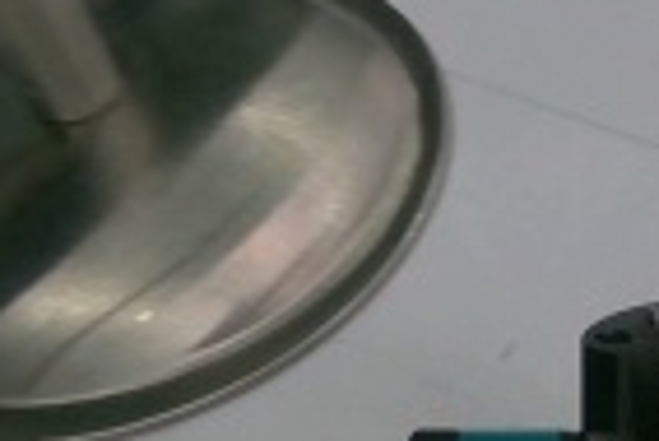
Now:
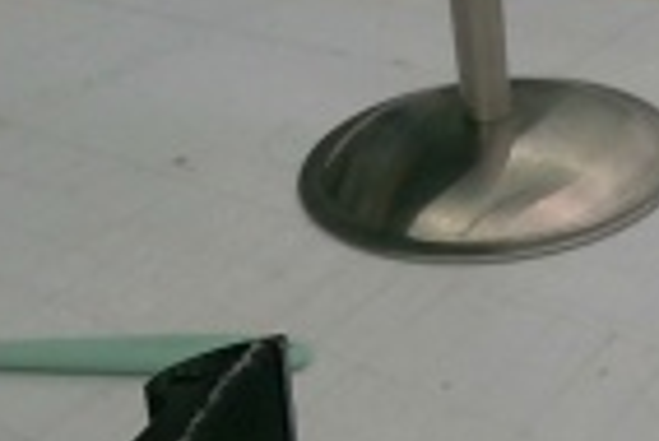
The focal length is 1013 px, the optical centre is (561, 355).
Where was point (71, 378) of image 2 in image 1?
out of view
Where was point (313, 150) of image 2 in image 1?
out of view
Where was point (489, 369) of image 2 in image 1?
out of view
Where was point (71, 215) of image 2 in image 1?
out of view
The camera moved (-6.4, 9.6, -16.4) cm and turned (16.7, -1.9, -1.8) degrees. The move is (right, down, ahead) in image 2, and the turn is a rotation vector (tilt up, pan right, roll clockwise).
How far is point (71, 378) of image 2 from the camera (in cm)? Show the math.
Same point in image 1: out of view, so can't triangulate
Estimated depth ≈ 29.9 cm
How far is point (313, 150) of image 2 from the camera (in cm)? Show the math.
Same point in image 1: out of view, so can't triangulate
Estimated depth ≈ 40.5 cm
